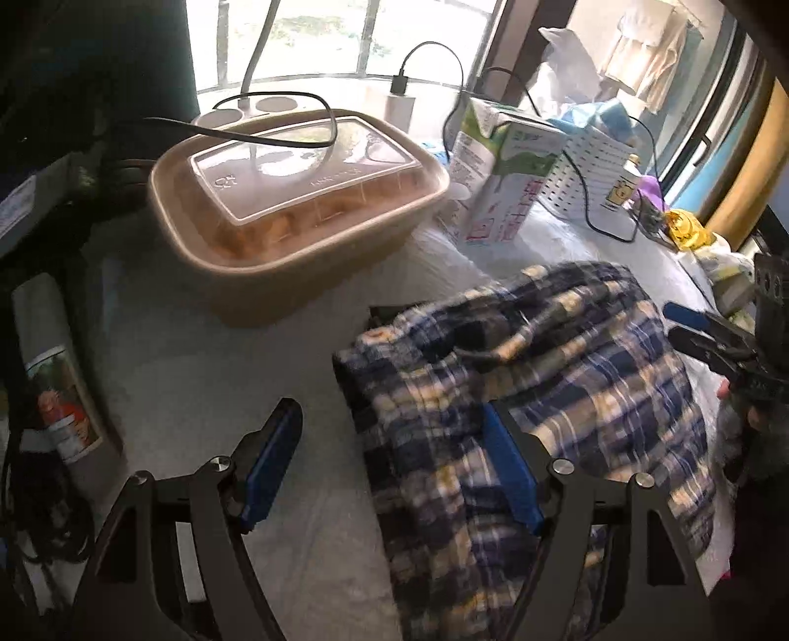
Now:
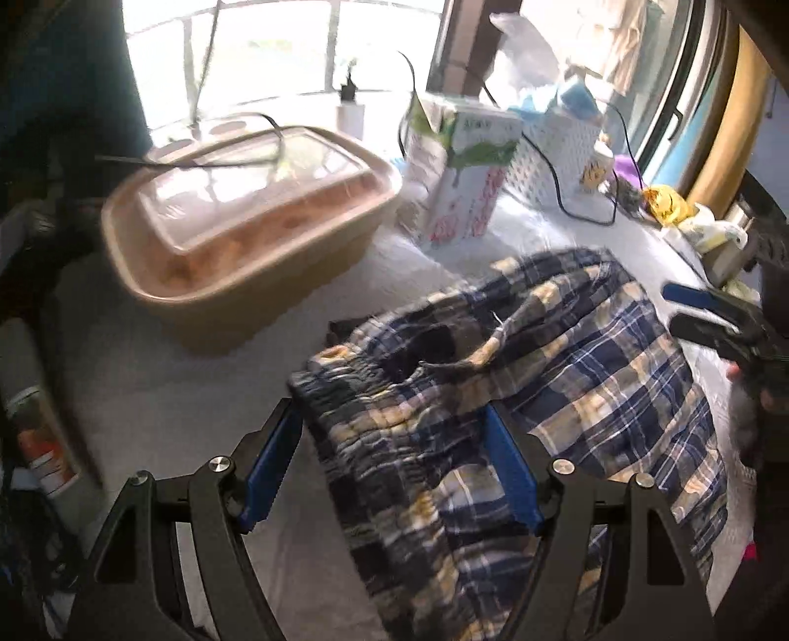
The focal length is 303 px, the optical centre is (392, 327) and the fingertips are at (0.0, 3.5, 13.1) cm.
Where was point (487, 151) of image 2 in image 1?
[531, 161]
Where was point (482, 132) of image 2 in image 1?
[529, 144]
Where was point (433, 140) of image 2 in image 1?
[482, 145]
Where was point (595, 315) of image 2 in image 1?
[610, 325]
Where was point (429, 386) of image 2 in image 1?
[460, 371]
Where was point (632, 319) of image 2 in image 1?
[645, 334]
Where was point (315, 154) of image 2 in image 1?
[367, 142]
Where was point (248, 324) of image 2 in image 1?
[289, 301]
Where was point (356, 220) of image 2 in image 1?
[405, 213]
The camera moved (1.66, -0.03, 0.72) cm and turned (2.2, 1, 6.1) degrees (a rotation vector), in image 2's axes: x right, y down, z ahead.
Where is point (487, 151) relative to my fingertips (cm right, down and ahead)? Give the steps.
Same point in image 1: (531, 161)
Lens distortion: too large to triangulate
Depth by eye ≈ 16.3 cm
Right of the camera ≈ 6.1 cm
Down from the camera ≈ -11.2 cm
Offset = (right, down, depth) - fingertips = (6.1, -11.2, 16.3) - (0.0, 3.5, 13.1) = (6.1, -14.7, 3.2) cm
Would closing now pinch that exact spot? no
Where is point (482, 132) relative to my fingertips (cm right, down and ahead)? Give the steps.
Same point in image 1: (529, 144)
Lens distortion: too large to triangulate
Depth by eye ≈ 14.9 cm
Right of the camera ≈ 5.4 cm
Down from the camera ≈ -11.7 cm
Offset = (right, down, depth) - fingertips = (5.4, -11.7, 14.9) - (0.0, 3.5, 13.1) = (5.4, -15.2, 1.8) cm
Would closing now pinch that exact spot? no
